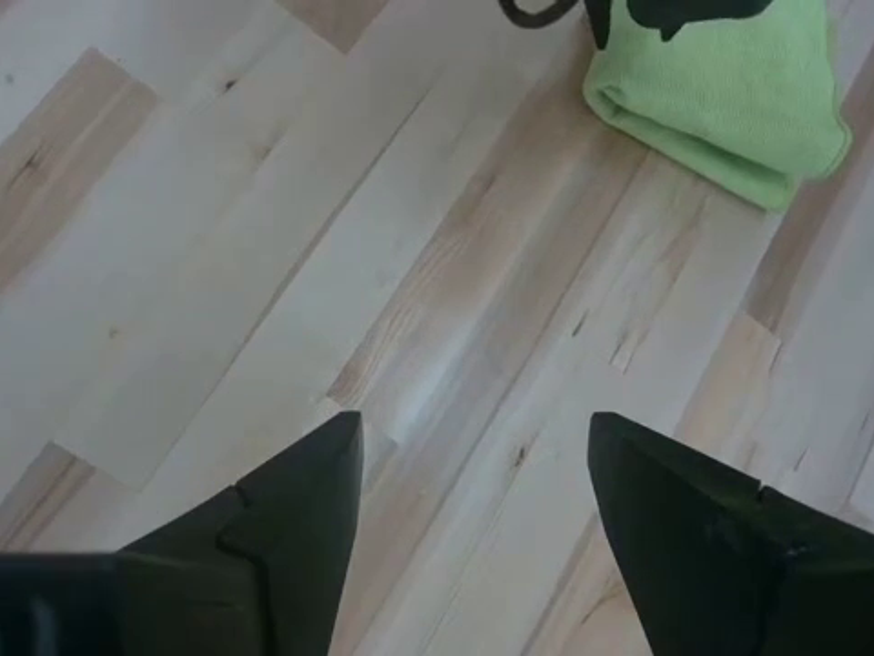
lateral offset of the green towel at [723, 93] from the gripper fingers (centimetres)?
right: 16.1 centimetres
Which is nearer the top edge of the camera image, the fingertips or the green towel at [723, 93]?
the green towel at [723, 93]
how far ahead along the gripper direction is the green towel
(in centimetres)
approximately 26.4 centimetres
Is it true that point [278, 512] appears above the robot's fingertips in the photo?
no
